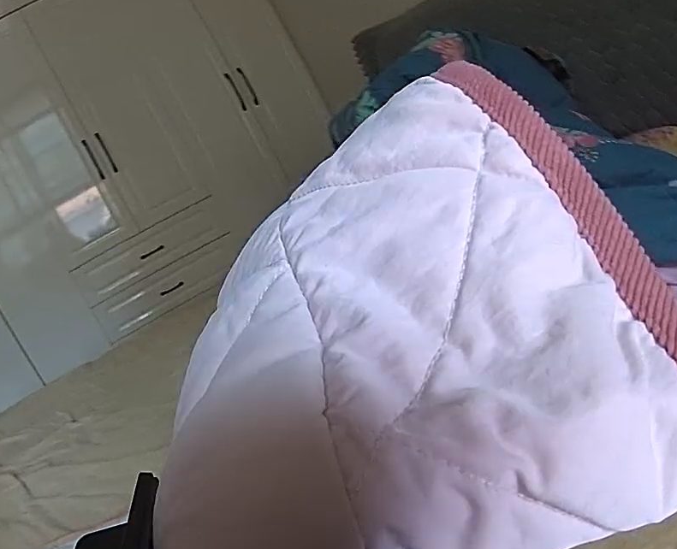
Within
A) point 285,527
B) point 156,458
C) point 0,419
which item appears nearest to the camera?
point 285,527

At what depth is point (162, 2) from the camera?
7.721 feet

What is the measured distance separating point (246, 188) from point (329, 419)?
2.623 meters

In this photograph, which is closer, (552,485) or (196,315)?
(552,485)

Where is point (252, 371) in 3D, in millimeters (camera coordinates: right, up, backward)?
(-15, -17, -91)

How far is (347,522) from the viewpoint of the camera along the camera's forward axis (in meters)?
0.077

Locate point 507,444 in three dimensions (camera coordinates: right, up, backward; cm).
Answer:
(3.0, -2.7, -8.4)

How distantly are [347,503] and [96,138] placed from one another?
2579 mm

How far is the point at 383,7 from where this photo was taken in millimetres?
1964

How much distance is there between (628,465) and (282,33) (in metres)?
2.896

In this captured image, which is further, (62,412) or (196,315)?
(196,315)

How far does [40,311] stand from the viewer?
2230 mm

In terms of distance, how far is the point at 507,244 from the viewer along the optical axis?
11.0cm

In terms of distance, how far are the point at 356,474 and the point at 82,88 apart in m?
2.641

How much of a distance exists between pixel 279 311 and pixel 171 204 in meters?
2.523

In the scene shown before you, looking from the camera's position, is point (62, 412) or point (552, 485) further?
point (62, 412)

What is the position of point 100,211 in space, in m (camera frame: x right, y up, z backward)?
(-1.116, 0.329, -2.324)

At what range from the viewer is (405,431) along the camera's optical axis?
3.29 inches

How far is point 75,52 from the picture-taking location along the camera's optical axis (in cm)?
219.5

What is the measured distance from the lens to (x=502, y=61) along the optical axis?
1118mm

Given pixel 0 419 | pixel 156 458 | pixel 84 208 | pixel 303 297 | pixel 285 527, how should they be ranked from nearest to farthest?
pixel 285 527
pixel 303 297
pixel 156 458
pixel 0 419
pixel 84 208

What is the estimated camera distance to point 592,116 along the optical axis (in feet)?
3.631

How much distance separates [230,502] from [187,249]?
255.6 cm
